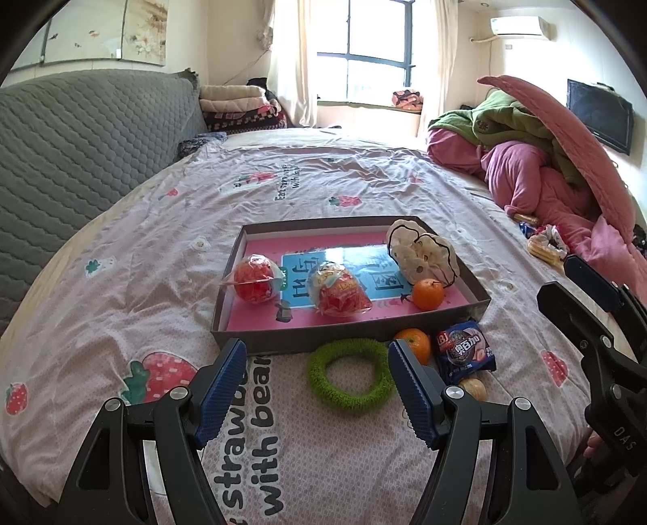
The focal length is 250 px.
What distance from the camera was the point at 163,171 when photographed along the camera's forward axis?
807mm

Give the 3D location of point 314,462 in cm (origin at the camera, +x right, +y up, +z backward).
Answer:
(-0.4, -14.6, -15.6)

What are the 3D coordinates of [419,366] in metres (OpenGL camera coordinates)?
(0.041, -0.037, -0.091)

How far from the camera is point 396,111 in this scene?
2.412 metres

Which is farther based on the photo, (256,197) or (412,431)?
(256,197)

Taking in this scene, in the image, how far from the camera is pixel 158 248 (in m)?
0.372

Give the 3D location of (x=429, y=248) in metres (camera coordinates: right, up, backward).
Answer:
(0.148, 0.038, -0.312)

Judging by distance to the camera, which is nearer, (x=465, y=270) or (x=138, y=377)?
(x=138, y=377)

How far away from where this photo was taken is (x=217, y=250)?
0.378 metres

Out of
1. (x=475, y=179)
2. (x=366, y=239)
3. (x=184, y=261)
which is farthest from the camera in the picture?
(x=475, y=179)

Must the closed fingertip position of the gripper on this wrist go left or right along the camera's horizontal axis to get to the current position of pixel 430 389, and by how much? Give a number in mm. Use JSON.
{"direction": "right", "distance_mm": 40}

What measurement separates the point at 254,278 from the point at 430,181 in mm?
622

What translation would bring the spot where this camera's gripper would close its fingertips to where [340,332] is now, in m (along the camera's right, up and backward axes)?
(0.020, -0.017, -0.094)

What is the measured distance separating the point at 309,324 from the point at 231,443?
0.473ft

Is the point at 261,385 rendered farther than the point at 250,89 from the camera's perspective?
No

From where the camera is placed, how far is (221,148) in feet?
3.070

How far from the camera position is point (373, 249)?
378 millimetres

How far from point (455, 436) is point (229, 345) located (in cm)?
9.7

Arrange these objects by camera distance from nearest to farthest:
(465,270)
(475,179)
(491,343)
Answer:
(491,343)
(465,270)
(475,179)

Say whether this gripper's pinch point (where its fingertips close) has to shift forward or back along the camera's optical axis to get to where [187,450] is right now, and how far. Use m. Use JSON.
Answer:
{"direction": "back", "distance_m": 0.082}

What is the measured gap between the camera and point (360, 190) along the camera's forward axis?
58.1 cm

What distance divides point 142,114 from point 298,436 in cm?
127.7

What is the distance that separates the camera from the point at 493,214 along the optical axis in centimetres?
54.5

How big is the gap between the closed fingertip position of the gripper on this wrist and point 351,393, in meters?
0.103

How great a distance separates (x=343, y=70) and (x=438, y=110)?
1419 millimetres

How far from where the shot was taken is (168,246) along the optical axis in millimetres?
376

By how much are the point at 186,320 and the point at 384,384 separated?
0.230 m
